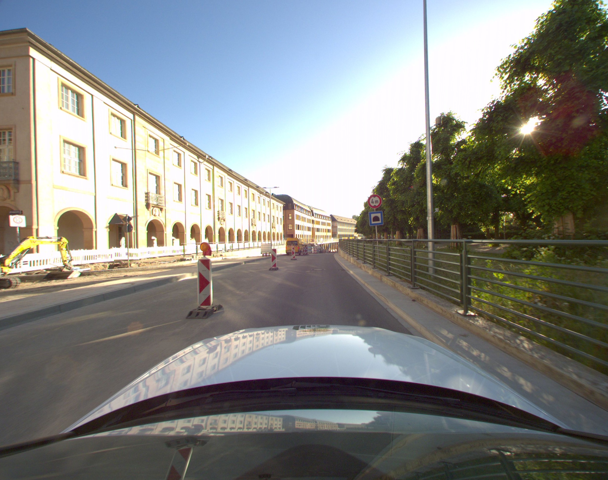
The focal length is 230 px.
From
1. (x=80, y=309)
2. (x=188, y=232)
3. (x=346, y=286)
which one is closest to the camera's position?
(x=80, y=309)

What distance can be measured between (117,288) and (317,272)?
7798 millimetres

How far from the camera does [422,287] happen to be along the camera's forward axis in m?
5.87

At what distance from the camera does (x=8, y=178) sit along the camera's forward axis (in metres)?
13.2

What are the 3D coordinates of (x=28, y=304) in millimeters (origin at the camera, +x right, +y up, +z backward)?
(-6334, -1479, -5158)

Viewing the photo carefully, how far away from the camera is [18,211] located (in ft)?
42.6

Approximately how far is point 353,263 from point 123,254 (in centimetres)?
1831

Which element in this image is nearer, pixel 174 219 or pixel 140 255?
pixel 140 255

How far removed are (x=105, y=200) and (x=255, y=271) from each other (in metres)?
14.4

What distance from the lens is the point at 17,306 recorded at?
16.6 feet

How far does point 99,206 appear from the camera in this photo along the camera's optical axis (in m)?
16.8

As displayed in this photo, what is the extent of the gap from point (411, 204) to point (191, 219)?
25.3 m

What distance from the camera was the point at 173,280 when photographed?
8.96 metres

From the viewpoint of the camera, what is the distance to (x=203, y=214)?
31161 millimetres

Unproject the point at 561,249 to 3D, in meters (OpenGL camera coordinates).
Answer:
(9.33, -0.41, -8.36)

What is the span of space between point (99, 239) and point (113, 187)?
4.30m

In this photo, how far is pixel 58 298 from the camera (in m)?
5.75

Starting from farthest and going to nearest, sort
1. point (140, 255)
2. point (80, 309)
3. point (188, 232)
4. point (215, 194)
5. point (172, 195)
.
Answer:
point (215, 194) > point (188, 232) > point (172, 195) > point (140, 255) > point (80, 309)

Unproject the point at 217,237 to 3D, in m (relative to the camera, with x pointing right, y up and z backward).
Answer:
(-13.81, 0.16, -34.58)

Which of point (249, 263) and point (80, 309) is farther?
point (249, 263)

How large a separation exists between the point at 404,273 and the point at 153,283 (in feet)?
27.4

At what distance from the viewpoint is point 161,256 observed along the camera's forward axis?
22490 mm

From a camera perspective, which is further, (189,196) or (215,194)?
(215,194)
